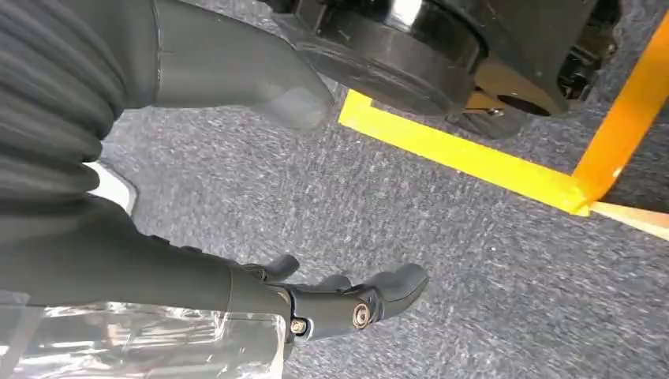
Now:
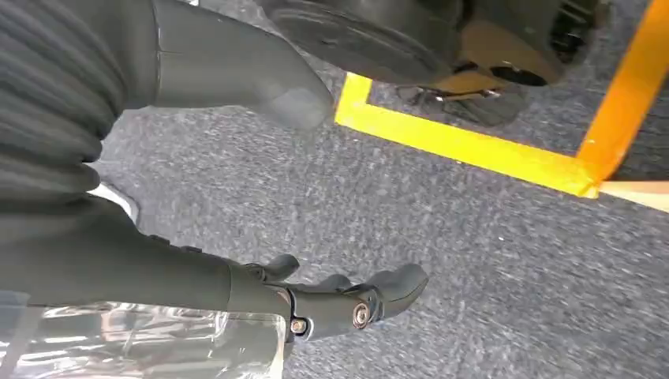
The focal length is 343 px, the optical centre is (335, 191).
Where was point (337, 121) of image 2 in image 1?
[340, 121]
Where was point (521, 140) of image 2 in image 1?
[519, 155]
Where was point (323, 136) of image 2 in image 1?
[326, 136]
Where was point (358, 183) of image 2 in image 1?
[357, 184]
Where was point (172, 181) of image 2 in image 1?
[172, 169]
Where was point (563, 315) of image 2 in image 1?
[547, 326]
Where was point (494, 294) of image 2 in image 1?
[482, 302]
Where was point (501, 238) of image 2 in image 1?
[493, 248]
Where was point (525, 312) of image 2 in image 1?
[511, 321]
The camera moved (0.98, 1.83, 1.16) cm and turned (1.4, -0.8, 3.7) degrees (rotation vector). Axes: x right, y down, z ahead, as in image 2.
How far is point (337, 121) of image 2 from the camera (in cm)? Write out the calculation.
In image 1: (340, 121)
Lens distortion: small
Corrected for the turn = (340, 121) rotated by (-1.4, 0.8, -3.7) degrees = (341, 129)
Parallax in y = 129 - 121 = 8 px, too small to triangulate
Depth by eye ≈ 77.3 cm
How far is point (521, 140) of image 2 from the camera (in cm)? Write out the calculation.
In image 1: (519, 155)
Lens distortion: small
Corrected for the turn = (519, 155) rotated by (-1.4, 0.8, -3.7) degrees = (522, 151)
Parallax in y = 151 - 140 = 11 px
Pixels from centre = 151 - 191 = -40 px
Depth = (focal length * move down - pixels from centre * move ahead) / parallax = (343 * 1.83 - (-40) * 1.16) / 11 = (627.69 - (-46.4)) / 11 = 674.09 / 11 = 61.3 cm
